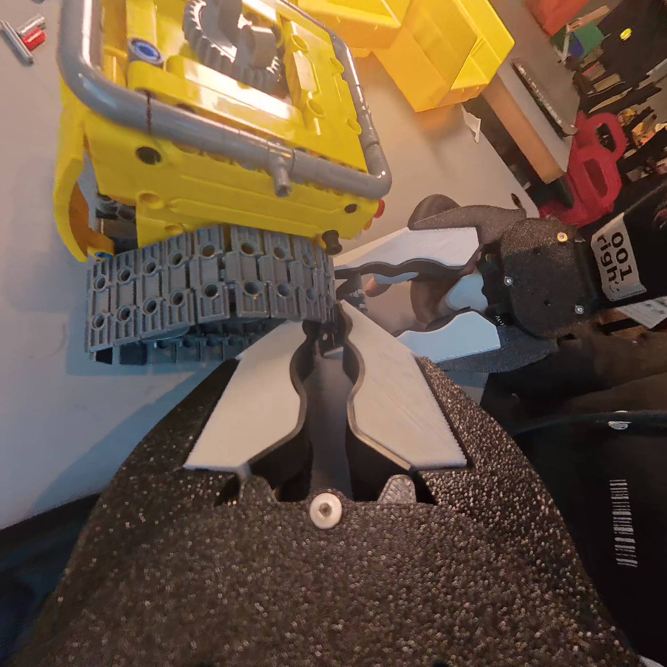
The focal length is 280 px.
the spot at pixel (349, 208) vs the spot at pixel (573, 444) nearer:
The spot at pixel (349, 208).
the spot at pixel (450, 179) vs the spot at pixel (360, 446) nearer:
The spot at pixel (360, 446).
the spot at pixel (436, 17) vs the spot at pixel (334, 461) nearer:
The spot at pixel (334, 461).
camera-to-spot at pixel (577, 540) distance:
19 cm.
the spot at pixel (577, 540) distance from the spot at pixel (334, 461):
17 cm.
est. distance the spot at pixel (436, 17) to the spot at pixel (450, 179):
18 cm.
